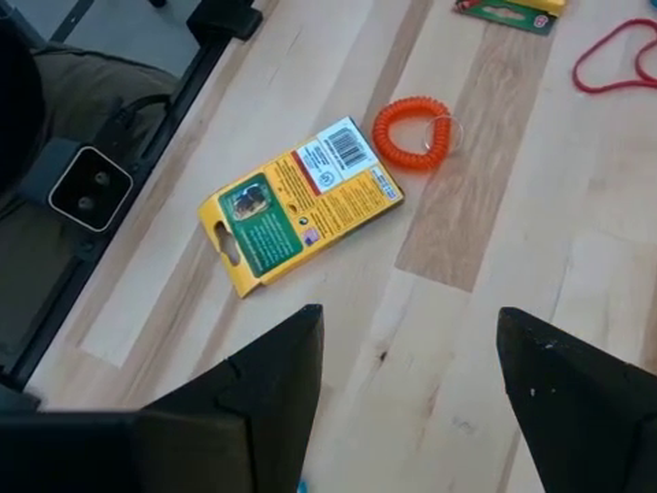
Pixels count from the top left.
Prompt: What is the distance between the camera and the point at <489, 60>, in metres?
Response: about 0.289 m

Prompt: what's the real distance the point at <286, 34> to the point at <604, 200>
(Unit: metres)
Response: about 0.251 m

Prompt: distance camera the point at <286, 34>
(Unit: metres)
Response: about 0.340 m

Prompt: Which is closest to the camera between the point at <604, 200> and the point at <466, 96>?
Response: the point at <604, 200>

